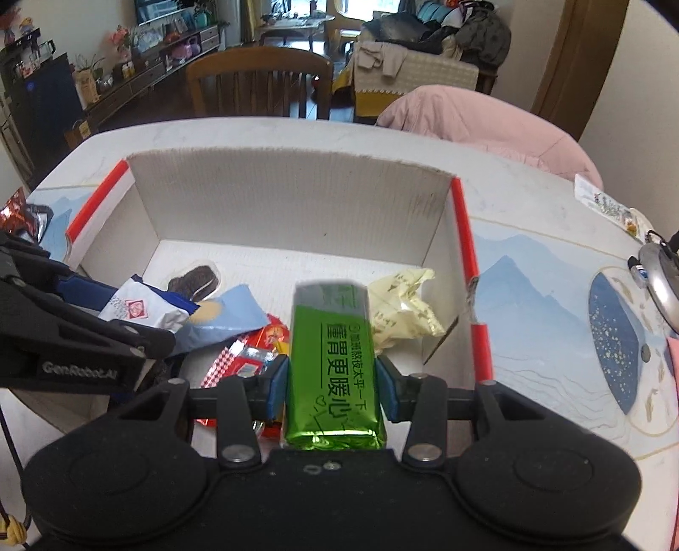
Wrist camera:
| pixel (361, 209)/pixel (144, 148) farther from lens | pixel (144, 148) |
| pixel (466, 354)/pixel (392, 72) farther from lens | pixel (392, 72) |
| pixel (108, 270)/pixel (408, 116) farther from lens | pixel (408, 116) |
| pixel (430, 356) depth estimate (mm) | 221 |
